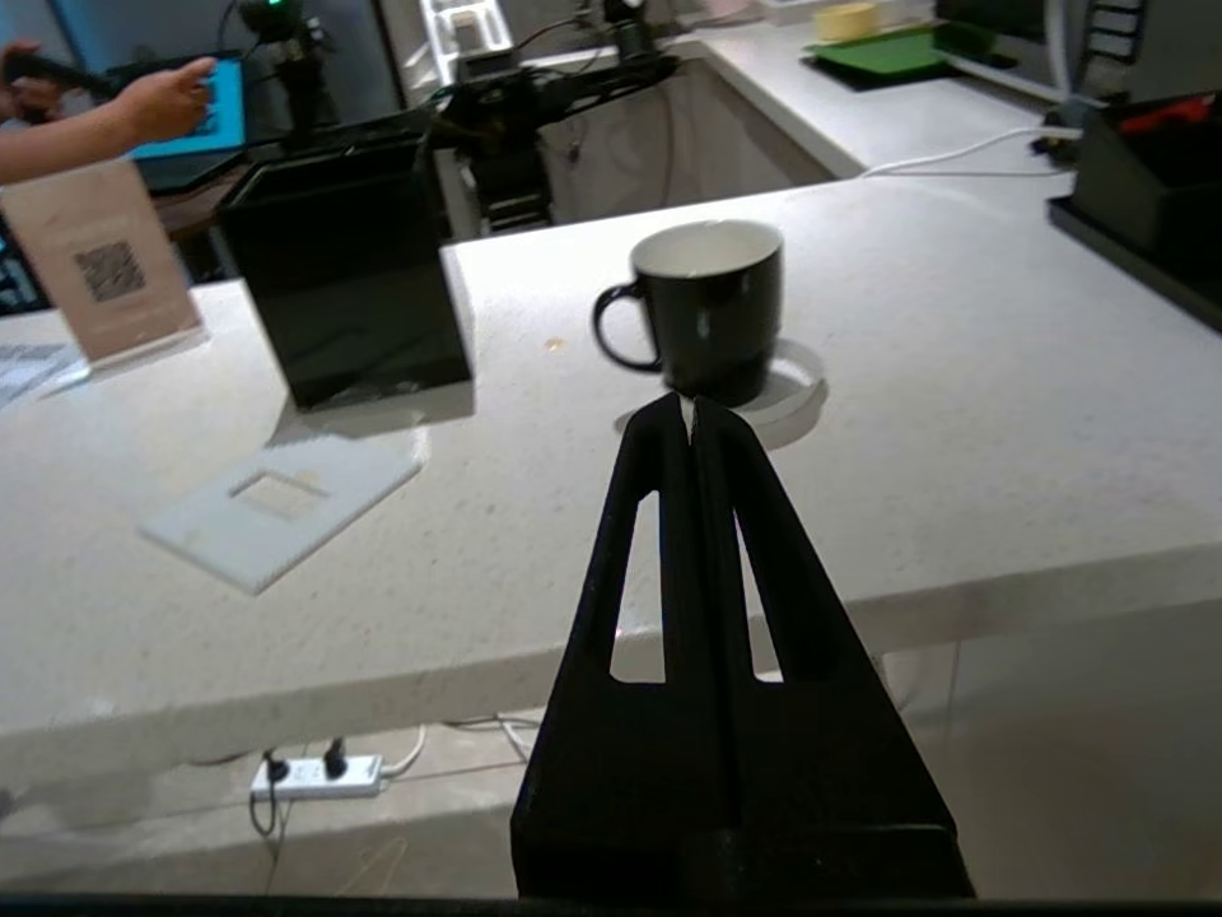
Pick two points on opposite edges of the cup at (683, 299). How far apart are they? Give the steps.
True size ≈ 10.0 cm
Edge pixels: (620, 285), (779, 322)
Size in pixels = sqrt((779 - 620)^2 + (322 - 285)^2) = 163 px
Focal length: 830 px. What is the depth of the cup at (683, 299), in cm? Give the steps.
Depth = focal length * true size / size in pixels = 830 * 10.0 / 163 = 50.9 cm
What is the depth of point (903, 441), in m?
0.48
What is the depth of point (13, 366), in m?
0.77
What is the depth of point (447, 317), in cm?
59.0
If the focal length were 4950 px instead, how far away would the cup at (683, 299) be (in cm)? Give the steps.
Depth = focal length * true size / size in pixels = 4950 * 10.0 / 163 = 303.7 cm
